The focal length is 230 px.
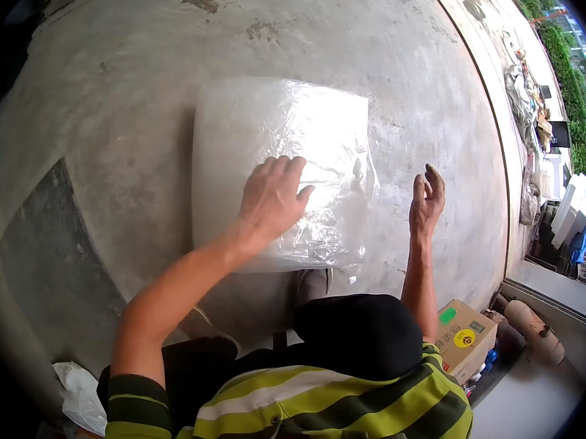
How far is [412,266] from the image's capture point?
0.396 m

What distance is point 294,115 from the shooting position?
1.437 ft

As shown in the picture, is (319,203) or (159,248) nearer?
(319,203)

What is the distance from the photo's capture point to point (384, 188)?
65.3cm

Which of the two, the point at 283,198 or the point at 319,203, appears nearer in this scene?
the point at 283,198

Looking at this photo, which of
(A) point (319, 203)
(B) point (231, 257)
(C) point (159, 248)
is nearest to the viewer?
(B) point (231, 257)

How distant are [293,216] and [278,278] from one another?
318 mm

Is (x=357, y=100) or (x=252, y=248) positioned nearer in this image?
(x=252, y=248)

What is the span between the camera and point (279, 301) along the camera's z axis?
633 millimetres

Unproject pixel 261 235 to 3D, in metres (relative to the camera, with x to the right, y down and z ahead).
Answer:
(-0.043, 0.022, 0.307)

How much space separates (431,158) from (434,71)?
1.257ft

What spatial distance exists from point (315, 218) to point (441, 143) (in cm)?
61.6

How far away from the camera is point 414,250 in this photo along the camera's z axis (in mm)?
388

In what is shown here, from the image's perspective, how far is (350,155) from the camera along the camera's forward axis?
1.679 feet

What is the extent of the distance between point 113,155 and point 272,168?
514 mm

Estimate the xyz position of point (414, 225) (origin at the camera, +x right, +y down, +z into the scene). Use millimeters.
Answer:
(233, 12, 386)

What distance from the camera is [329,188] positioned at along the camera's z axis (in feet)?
1.630

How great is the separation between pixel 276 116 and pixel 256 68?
224mm

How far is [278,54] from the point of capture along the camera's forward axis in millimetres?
511

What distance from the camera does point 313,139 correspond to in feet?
1.519

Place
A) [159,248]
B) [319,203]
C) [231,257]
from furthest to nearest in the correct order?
[159,248]
[319,203]
[231,257]

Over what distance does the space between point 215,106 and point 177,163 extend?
0.182 meters

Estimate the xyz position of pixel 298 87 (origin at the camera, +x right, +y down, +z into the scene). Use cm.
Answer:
(1.3, -29.2, 43.5)
